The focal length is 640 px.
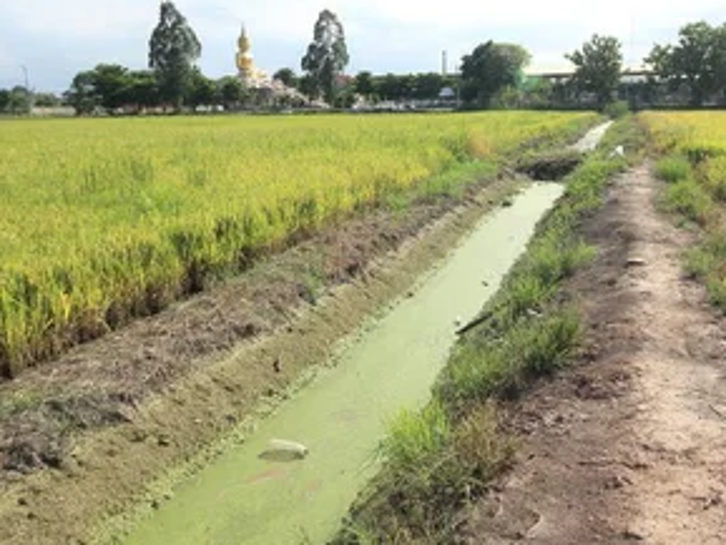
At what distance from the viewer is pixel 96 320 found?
5577mm

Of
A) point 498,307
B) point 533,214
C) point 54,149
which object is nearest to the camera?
point 498,307

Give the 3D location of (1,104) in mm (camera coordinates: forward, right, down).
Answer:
(69209, -37440, -18064)

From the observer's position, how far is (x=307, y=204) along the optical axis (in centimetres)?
880

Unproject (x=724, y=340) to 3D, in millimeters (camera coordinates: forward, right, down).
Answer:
(4702, 2764, 505)

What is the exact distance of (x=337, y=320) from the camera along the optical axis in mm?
7022

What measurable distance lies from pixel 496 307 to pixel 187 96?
6082cm

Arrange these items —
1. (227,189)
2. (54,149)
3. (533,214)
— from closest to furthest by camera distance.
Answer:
1. (227,189)
2. (533,214)
3. (54,149)

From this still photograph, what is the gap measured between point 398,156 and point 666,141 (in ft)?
29.3

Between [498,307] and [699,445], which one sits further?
[498,307]

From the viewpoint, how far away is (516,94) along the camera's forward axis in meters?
57.9

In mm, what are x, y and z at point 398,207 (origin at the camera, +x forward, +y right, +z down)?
(10671, 634, -1141)

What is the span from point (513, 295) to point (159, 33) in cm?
6030

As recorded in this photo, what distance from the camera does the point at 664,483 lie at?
3093 millimetres

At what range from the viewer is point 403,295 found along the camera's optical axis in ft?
27.4

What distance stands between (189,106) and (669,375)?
219ft

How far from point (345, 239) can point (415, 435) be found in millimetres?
4887

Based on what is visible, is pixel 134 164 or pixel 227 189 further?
pixel 134 164

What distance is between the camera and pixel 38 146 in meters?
18.3

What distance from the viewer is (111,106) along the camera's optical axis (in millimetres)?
66833

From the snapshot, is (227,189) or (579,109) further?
(579,109)

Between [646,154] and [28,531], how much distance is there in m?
17.4

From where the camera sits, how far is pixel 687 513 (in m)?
2.86
